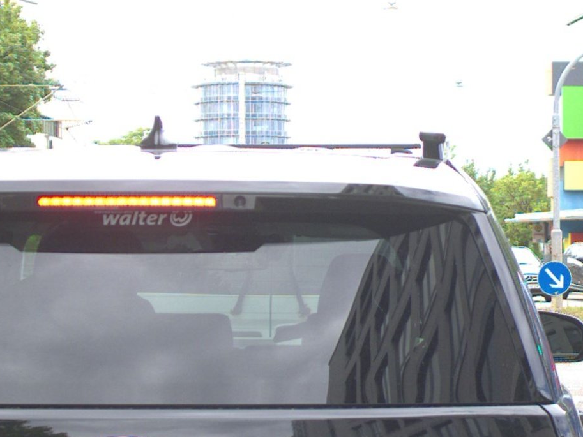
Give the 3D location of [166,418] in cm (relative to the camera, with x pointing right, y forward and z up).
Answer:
(-22, 380, -34)

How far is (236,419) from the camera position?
3728mm

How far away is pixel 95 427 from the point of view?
12.4 ft

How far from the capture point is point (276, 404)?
12.6 feet

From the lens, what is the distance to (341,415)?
3.71m

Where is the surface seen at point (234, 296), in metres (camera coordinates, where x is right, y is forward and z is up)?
(-0.10, 3.78, -0.13)

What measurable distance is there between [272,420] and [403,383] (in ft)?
0.95

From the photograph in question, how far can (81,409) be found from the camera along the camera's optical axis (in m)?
3.75

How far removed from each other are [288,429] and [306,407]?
6cm

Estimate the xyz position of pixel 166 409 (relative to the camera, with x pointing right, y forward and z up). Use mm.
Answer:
(-217, 3799, -329)

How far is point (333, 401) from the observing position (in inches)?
156

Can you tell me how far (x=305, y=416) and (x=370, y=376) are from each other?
191 millimetres

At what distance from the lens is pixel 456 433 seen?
3.85 metres

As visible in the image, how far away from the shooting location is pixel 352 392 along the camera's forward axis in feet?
12.7

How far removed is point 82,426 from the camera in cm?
373
